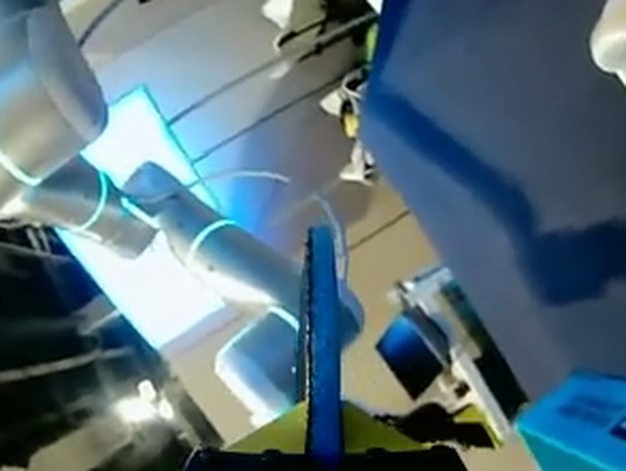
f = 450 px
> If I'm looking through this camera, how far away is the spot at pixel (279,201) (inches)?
88.5
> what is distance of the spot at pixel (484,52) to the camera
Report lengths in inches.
17.6
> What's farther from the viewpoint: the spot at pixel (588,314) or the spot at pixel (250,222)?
spot at pixel (250,222)
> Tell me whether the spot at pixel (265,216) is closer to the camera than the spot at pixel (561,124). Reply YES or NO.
NO
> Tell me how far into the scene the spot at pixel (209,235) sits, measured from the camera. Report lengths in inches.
22.7
